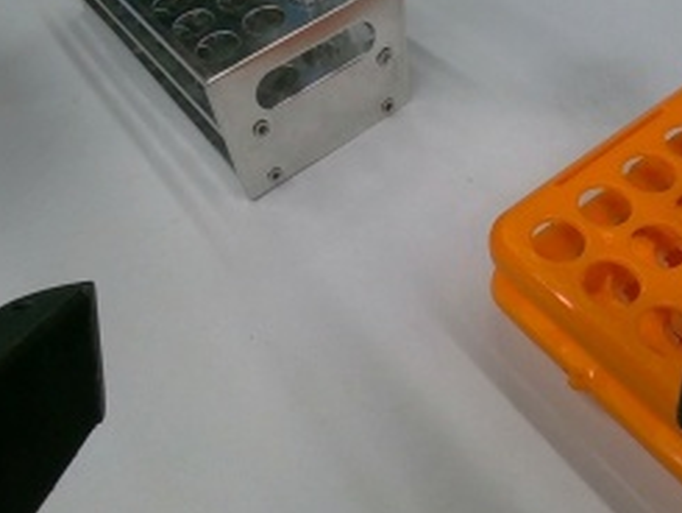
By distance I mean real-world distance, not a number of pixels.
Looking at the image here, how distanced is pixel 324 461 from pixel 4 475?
0.549 feet

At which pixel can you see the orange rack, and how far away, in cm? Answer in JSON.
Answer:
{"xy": [630, 249], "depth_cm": 20.1}

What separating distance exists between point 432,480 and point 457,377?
40 mm

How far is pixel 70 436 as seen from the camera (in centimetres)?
8.3

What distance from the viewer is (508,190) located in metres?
0.282

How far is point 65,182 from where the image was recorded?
328mm

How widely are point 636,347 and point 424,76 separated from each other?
202 mm

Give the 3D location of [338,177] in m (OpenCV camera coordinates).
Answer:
(-0.002, -0.040, 0.302)

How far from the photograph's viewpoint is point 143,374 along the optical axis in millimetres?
255

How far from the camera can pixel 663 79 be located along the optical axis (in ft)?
1.008

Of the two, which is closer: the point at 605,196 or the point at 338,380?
the point at 605,196

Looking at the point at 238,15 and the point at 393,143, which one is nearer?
the point at 238,15

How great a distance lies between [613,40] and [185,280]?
25.9 centimetres

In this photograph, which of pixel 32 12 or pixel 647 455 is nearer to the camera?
pixel 647 455

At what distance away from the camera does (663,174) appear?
0.722 ft

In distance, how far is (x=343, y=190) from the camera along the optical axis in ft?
0.971

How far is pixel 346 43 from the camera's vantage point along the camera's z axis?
0.932ft

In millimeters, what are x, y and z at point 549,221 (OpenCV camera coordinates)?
(73, -12, 213)
